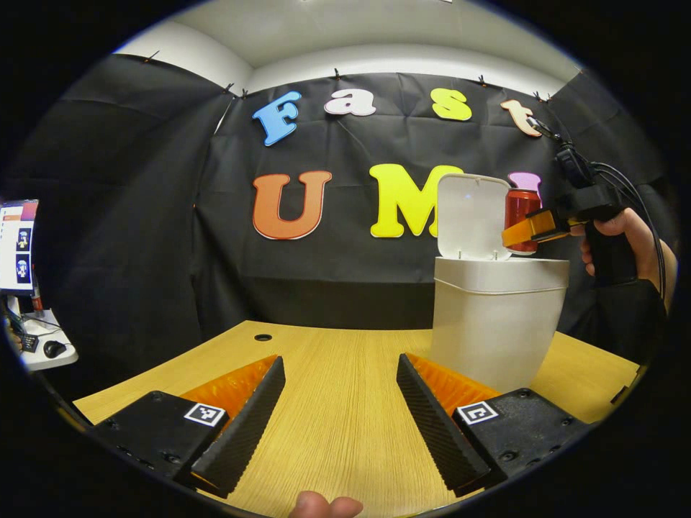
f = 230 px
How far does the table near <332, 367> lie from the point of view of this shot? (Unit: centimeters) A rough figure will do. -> The depth is 44 centimeters.
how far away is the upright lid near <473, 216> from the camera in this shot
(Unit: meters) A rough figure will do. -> 0.39 meters or so.
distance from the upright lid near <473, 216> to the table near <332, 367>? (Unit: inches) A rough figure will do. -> Close to 18 inches.
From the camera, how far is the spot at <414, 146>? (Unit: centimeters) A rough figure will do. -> The depth is 72 centimeters.
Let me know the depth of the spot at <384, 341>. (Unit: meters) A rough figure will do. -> Around 0.59 meters.
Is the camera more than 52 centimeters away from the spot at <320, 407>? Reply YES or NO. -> NO.
